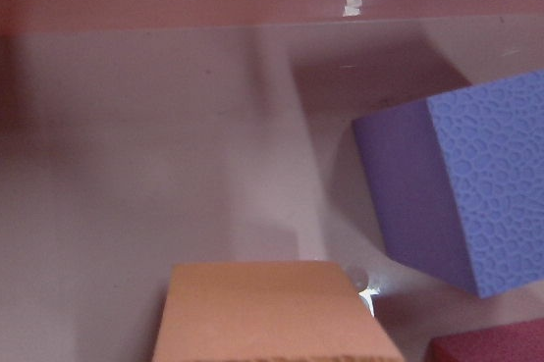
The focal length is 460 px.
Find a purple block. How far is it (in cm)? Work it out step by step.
Location: (453, 160)
Edge pixels: (447, 93), (493, 295)
Span in the image = √((493 - 447)² + (295 - 93)²) = 207 px
True span ≈ 6.0 cm
Distance from the camera = focal length · true span / span in the image = 460 · 6.0 / 207 = 13.3 cm
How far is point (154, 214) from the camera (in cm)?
18.5
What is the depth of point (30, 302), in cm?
17.8
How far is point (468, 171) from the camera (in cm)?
13.5
